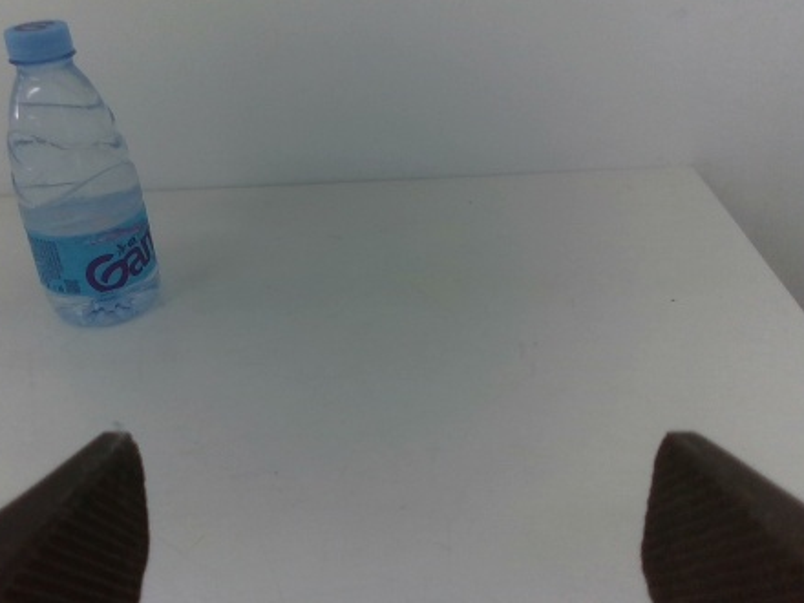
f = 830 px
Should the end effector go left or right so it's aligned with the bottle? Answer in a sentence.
To bring the tool in line with the bottle, nudge it left.
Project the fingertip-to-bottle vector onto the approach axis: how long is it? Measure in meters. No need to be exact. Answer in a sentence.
Looking down the gripper's axis, the fingertips are behind the bottle by 0.33 meters.
